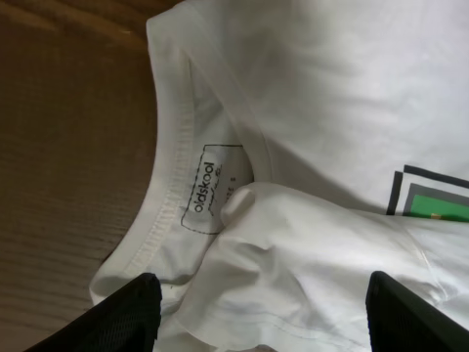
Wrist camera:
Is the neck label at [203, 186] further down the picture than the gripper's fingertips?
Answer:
No
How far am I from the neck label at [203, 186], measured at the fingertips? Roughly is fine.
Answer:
Around 0.12 meters
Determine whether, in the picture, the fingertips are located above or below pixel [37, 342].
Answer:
Above
